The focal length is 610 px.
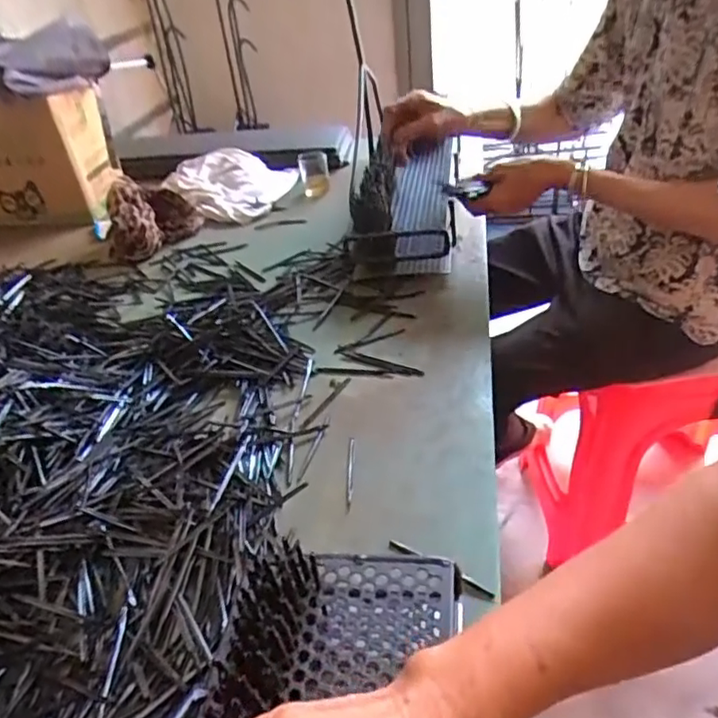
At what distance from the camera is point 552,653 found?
0.293 metres

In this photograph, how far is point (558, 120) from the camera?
1.008 m

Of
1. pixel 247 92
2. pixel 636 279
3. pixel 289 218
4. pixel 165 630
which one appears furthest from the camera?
pixel 247 92

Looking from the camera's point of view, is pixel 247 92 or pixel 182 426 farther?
pixel 247 92

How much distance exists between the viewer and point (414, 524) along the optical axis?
1.812ft

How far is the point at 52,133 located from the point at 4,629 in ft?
3.248

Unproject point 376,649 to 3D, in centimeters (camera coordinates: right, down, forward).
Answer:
(1.0, 17.8, 37.6)

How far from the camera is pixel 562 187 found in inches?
33.04

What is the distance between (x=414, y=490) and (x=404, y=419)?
10.4 cm

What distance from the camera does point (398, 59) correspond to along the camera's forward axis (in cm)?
248.7

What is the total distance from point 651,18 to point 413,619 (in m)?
0.772

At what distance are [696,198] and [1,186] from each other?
126.5 cm

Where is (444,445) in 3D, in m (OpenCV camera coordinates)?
(0.088, 0.090, 0.630)

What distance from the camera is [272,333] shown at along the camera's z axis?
2.608ft

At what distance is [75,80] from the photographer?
115.9 centimetres

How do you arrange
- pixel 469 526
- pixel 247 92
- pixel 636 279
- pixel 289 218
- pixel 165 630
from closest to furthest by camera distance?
pixel 165 630 < pixel 469 526 < pixel 636 279 < pixel 289 218 < pixel 247 92

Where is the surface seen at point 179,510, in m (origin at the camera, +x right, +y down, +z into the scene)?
(-0.168, 0.142, 0.573)

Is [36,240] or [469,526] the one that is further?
[36,240]

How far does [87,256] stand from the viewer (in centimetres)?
112.7

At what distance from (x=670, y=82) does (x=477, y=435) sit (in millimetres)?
485

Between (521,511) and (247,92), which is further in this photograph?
(247,92)

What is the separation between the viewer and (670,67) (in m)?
0.710

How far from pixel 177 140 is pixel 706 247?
1437 millimetres
